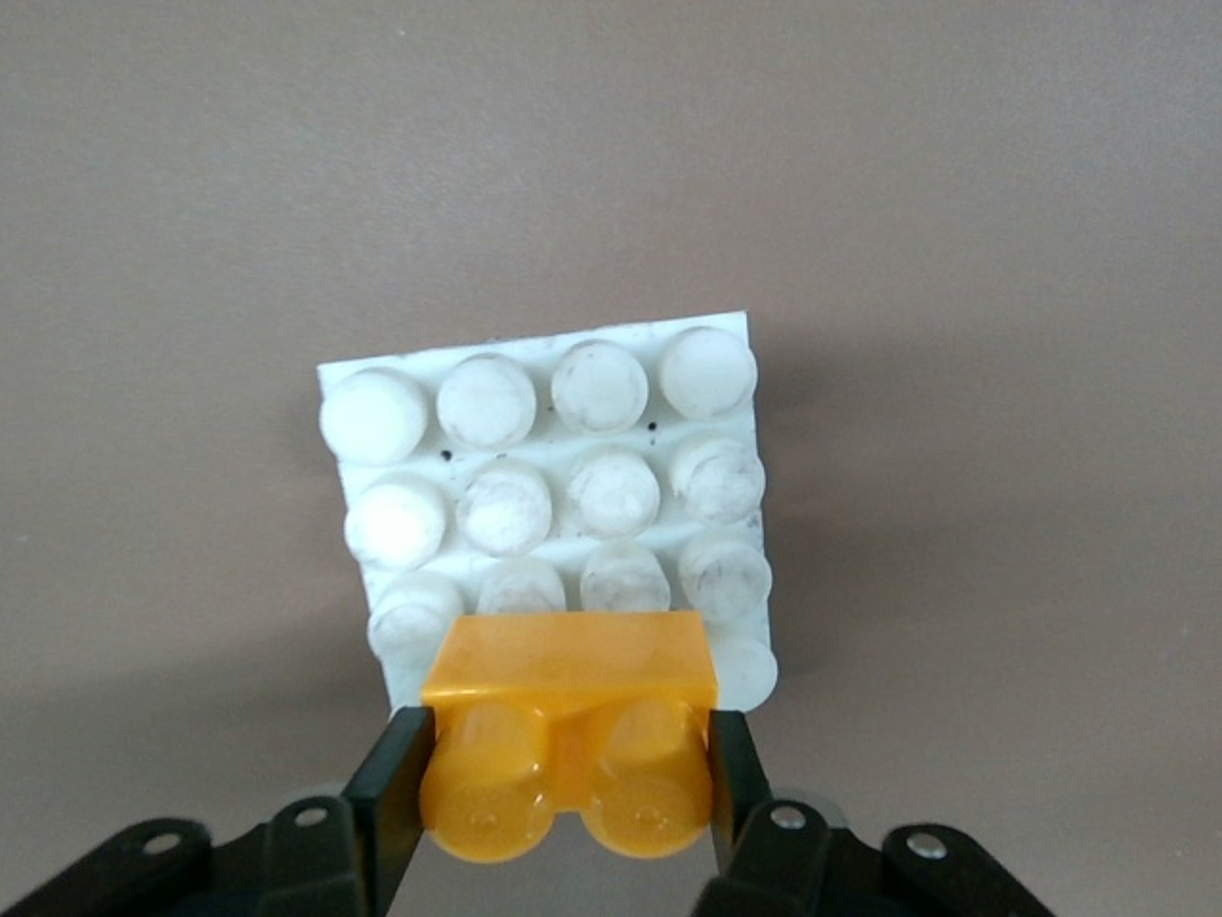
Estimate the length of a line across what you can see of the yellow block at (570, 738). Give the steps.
Real span ≈ 5.4 cm
Endpoints: (436, 738), (707, 738)
Span in pixels = 707 − 436 = 271 px
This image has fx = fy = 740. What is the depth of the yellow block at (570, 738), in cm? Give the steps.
Distance from the camera = focal length × real span / span in pixels = 740 × 5.4 / 271 = 14.7 cm
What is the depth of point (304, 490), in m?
0.230
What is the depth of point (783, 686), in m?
0.264
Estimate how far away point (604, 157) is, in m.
0.215
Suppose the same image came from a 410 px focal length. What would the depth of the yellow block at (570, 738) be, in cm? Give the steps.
Distance from the camera = focal length × real span / span in pixels = 410 × 5.4 / 271 = 8.2 cm
